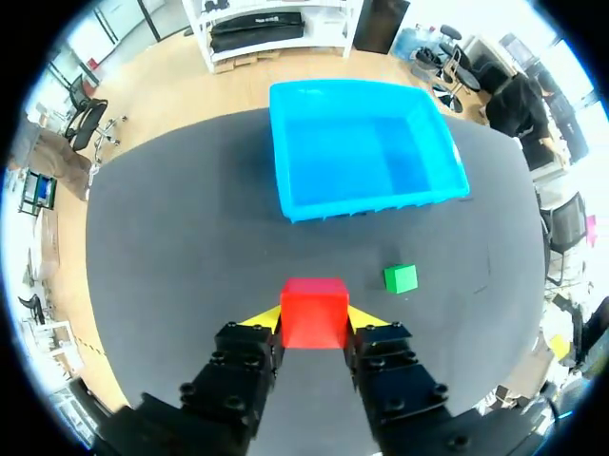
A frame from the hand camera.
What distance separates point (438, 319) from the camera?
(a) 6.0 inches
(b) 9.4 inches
(b)
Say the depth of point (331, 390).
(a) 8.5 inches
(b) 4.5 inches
(a)
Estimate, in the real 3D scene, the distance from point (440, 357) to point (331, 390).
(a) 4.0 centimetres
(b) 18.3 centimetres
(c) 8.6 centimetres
(b)
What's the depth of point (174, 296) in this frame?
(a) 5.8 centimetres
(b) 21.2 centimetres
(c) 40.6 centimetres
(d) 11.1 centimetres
(b)
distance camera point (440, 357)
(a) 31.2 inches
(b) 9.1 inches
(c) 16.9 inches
(b)
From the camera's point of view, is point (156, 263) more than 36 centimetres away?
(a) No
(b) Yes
(a)
